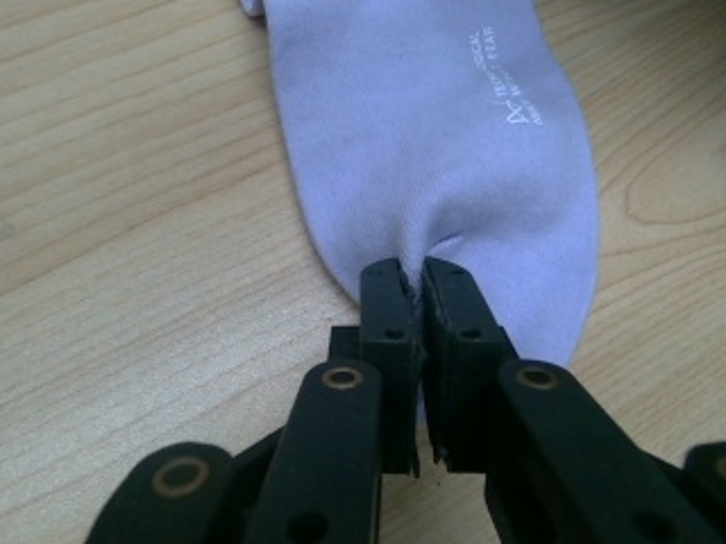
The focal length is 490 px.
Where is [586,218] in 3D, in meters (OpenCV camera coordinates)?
(0.051, -0.012, 0.112)

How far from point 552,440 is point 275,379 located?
6.6 cm

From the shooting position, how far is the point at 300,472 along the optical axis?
5.3cm

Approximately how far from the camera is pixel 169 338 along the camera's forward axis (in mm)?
109

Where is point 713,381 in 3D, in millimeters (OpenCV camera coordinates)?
(84, 27, 118)

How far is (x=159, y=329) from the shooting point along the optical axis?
0.110m

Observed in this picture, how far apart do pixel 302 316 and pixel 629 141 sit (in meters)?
0.105

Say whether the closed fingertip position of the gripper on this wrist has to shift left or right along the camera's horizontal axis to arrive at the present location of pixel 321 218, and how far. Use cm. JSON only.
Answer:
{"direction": "left", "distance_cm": 1.9}

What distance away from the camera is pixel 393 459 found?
2.96 inches

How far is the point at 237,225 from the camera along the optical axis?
0.120 meters

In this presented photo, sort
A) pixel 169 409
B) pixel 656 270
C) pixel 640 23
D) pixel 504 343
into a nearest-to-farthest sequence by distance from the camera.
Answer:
pixel 504 343, pixel 169 409, pixel 656 270, pixel 640 23

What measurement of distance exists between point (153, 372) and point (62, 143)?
2.53 inches

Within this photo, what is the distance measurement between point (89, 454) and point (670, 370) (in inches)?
5.21

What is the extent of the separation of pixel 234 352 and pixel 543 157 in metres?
0.079

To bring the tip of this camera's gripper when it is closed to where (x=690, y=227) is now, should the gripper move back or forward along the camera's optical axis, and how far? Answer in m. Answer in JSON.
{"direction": "forward", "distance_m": 0.020}

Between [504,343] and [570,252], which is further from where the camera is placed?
[570,252]

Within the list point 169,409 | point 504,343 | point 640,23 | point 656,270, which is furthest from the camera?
point 640,23

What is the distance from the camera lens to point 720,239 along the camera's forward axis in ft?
0.432

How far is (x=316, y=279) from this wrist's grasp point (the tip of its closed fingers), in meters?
0.021

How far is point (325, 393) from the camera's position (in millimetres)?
65

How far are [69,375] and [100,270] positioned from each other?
2.4cm

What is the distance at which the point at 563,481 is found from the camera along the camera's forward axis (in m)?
0.051

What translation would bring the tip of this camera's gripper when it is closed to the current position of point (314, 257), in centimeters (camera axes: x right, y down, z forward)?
(-2.1, -1.0, 0.2)

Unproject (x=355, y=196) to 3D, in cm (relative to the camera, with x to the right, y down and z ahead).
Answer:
(-0.2, -1.6, 10.4)

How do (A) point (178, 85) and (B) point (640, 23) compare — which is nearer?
(A) point (178, 85)

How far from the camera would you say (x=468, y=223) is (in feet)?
0.329

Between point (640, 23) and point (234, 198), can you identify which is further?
point (640, 23)
